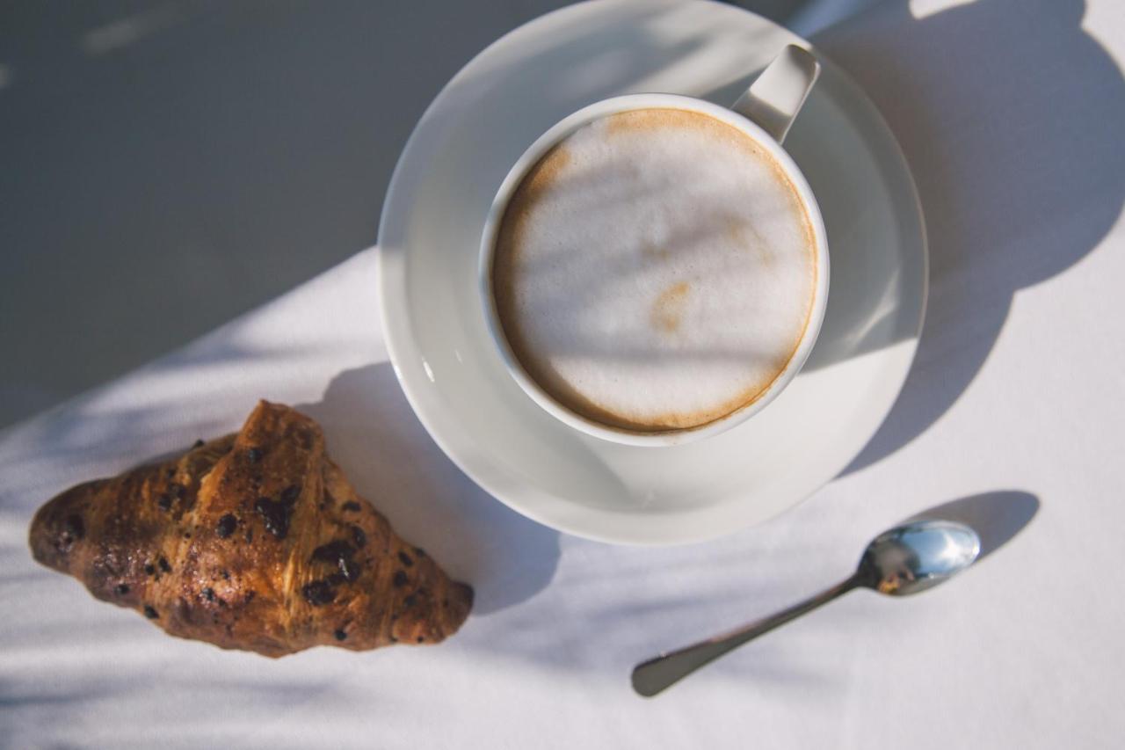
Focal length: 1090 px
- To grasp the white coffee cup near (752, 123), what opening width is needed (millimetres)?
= 84
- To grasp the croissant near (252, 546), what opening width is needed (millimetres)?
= 71
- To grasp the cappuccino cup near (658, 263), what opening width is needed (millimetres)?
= 90
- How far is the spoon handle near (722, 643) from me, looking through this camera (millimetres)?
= 327
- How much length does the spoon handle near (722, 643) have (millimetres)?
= 75
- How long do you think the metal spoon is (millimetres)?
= 112
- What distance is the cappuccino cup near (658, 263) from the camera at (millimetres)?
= 280
